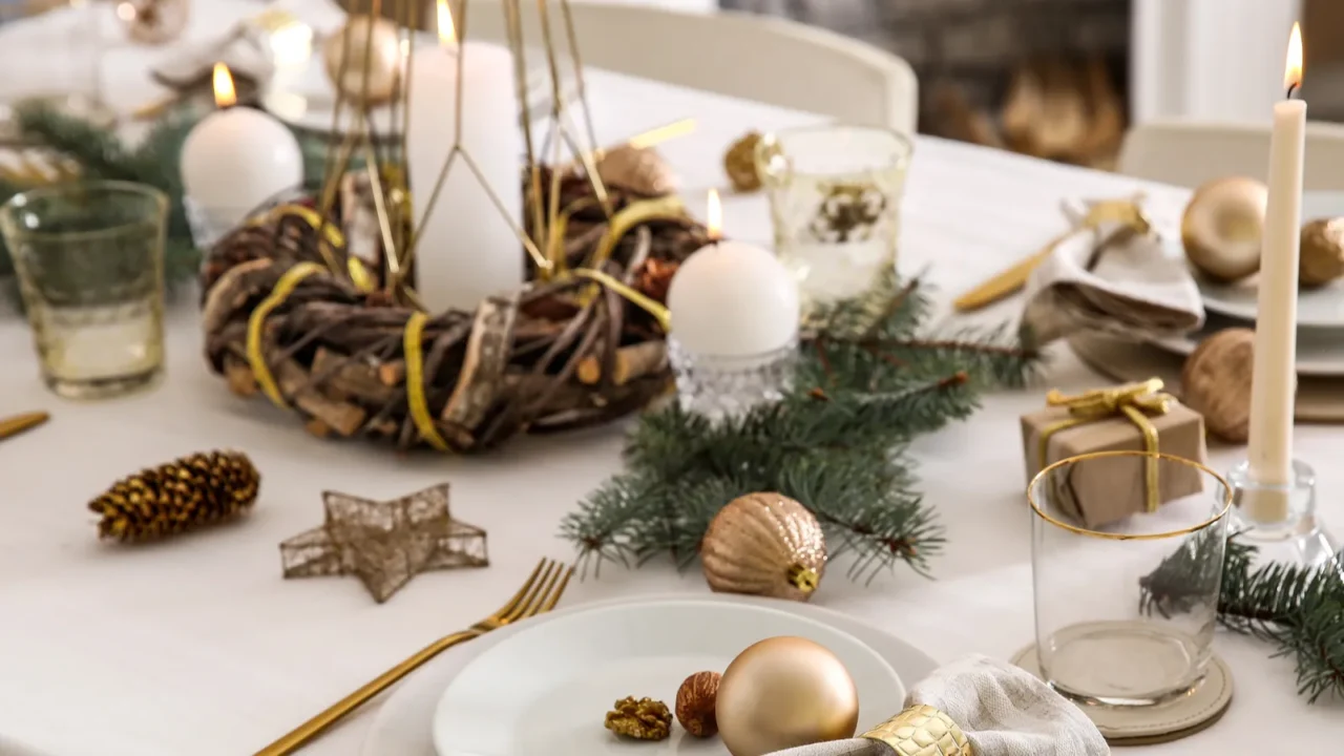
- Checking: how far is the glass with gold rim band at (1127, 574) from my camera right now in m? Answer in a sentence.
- It's roughly 0.941 m from the lens.
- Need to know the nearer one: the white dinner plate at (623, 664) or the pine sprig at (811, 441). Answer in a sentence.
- The white dinner plate is nearer.
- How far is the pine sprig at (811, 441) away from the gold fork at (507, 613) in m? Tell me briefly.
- Straight line: 0.184 m.
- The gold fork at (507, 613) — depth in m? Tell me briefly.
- 1.076 m.
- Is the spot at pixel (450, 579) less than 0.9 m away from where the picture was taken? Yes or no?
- No
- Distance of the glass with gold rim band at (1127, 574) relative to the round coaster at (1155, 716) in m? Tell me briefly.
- About 0.064 m apart.
